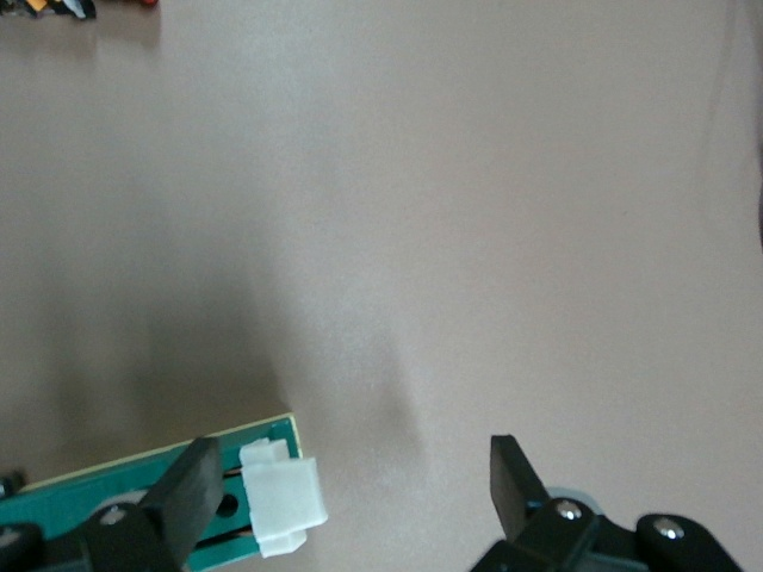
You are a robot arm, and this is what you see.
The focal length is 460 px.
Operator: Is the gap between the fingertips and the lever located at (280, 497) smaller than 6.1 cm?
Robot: yes
